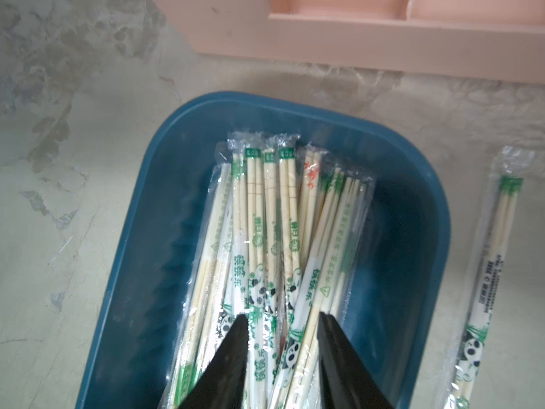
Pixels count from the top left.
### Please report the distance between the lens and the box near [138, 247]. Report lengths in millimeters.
152 mm.

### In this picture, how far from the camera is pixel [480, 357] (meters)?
0.145 m.

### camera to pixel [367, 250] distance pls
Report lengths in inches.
6.5 in.

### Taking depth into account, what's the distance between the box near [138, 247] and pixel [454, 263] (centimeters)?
21.3 cm.

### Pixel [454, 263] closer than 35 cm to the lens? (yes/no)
Yes.

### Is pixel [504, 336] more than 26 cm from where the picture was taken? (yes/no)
No.

